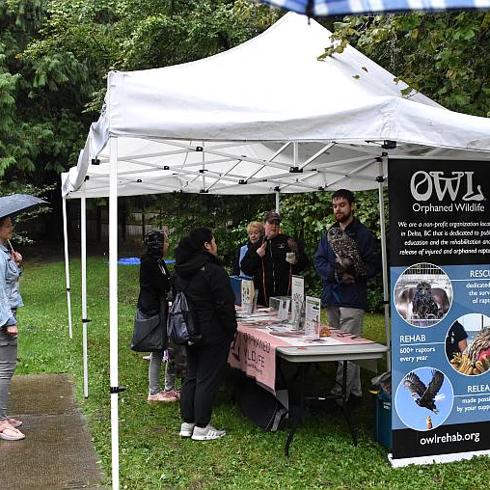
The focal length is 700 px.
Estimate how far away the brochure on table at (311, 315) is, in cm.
578.9
